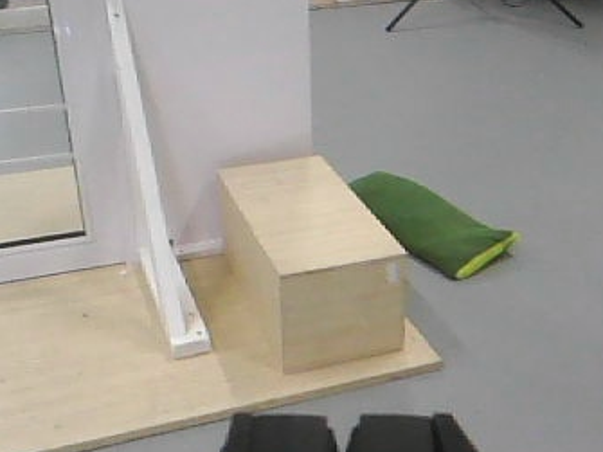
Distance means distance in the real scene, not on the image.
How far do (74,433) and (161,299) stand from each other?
0.325m

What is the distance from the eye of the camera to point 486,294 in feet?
6.007

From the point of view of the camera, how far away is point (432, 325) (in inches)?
68.25

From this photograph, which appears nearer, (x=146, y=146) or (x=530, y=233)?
(x=146, y=146)

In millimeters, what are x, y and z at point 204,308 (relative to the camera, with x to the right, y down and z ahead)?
(-192, 165, 1774)

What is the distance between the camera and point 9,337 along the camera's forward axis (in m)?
1.701

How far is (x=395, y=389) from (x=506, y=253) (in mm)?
576

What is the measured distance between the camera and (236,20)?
1.814 meters

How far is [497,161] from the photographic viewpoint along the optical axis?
8.138ft

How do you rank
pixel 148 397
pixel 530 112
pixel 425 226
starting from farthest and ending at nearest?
pixel 530 112
pixel 425 226
pixel 148 397

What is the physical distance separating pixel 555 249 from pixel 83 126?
1061 mm

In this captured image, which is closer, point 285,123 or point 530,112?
point 285,123

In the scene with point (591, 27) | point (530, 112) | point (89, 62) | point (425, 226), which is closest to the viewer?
point (89, 62)

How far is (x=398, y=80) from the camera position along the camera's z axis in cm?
318.2

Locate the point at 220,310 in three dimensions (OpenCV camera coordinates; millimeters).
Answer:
(-160, 167, 1764)

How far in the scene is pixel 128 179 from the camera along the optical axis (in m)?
1.883

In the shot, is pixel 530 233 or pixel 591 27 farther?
pixel 591 27

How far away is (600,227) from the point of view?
2091 millimetres

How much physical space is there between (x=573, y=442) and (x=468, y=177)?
1.082 meters

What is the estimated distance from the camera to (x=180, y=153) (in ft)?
6.189

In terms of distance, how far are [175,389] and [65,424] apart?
0.186 m

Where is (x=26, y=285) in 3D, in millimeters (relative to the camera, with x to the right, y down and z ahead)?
(-570, 124, 1881)

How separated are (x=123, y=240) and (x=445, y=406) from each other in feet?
2.677
